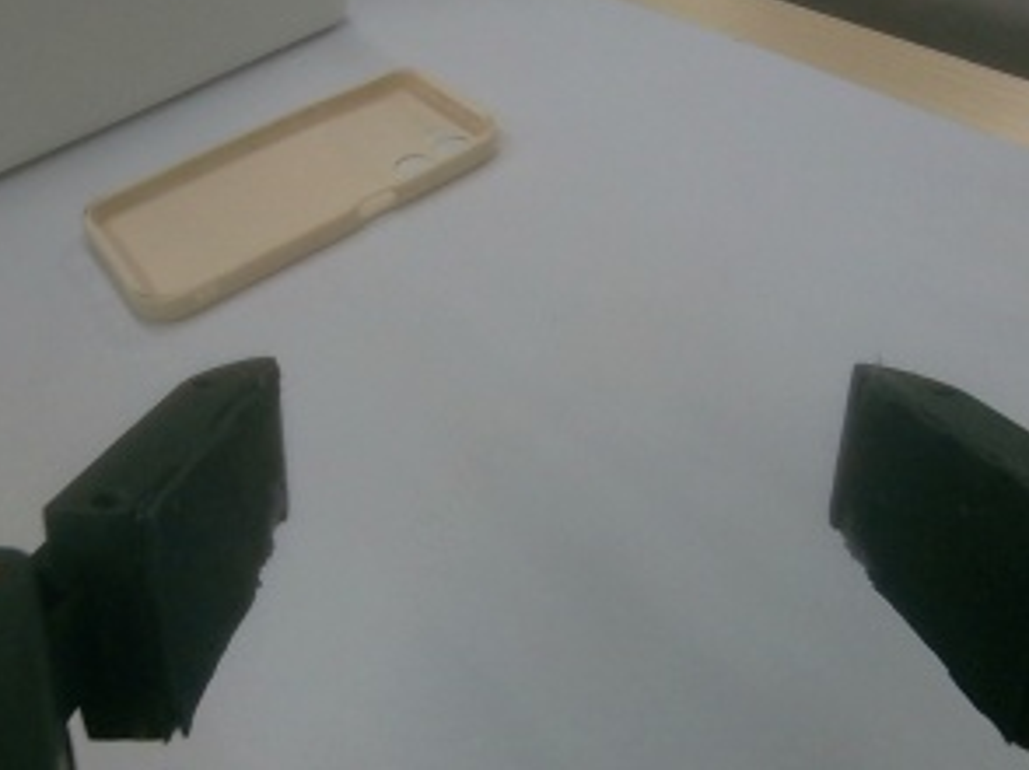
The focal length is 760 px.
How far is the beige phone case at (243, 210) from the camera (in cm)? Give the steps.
Real size: about 17.1 cm
Opposite edges: (108, 273), (471, 106)
Apparent size = sqrt((471 - 108)^2 + (273 - 106)^2) = 400 px
Depth = focal length * real size / apparent size = 760 * 17.1 / 400 = 32.5 cm
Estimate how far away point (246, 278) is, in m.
0.289
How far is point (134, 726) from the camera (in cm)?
6.8
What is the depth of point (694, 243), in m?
0.295
